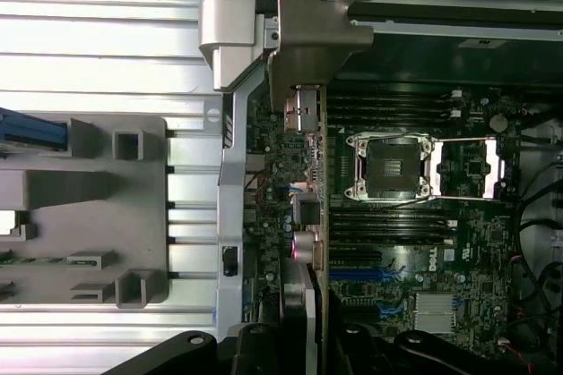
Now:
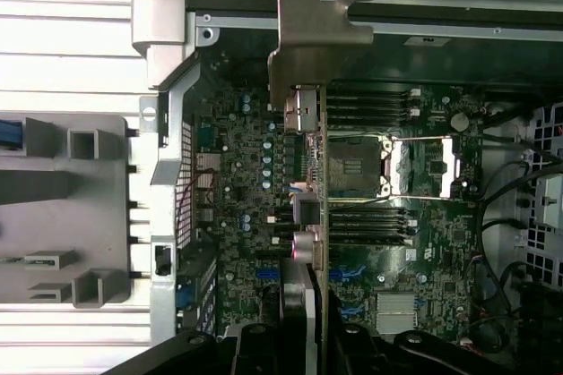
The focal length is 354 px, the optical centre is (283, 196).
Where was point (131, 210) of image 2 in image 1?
[170, 211]
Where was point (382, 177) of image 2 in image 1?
[421, 178]
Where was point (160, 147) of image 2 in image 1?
[223, 148]
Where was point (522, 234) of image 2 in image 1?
[558, 235]
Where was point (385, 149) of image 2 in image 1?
[424, 150]
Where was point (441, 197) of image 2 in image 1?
[481, 197]
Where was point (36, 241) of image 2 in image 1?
[76, 241]
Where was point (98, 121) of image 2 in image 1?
[141, 122]
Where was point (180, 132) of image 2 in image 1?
[244, 133]
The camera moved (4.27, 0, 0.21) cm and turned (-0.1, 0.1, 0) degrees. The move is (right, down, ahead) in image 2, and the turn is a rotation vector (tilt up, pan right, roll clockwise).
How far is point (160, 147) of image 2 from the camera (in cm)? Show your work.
In image 1: (223, 148)
Lens distortion: small
Without the rotation = (223, 148) rotated by (0.1, -0.1, 0) degrees = (222, 147)
Shift in x = 222 − 160 = 62 px
Pixels from centre = 222 − 283 = -61 px
Depth = (focal length × move right − pixels from centre × move ahead) / shift = (354 × 4.27 − (-61) × 0.21) / 62 = (1511.58 − (-12.81)) / 62 = 1524.39 / 62 = 24.6 cm
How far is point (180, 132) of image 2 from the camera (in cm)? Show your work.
In image 1: (244, 133)
Lens distortion: small
Without the rotation = (244, 133) rotated by (0.1, -0.1, 0) degrees = (243, 132)
Shift in x = 243 − 180 = 63 px
Pixels from centre = 243 − 283 = -40 px
Depth = (focal length × move right − pixels from centre × move ahead) / shift = (354 × 4.27 − (-40) × 0.21) / 63 = (1511.58 − (-8.4)) / 63 = 1519.98 / 63 = 24.1 cm
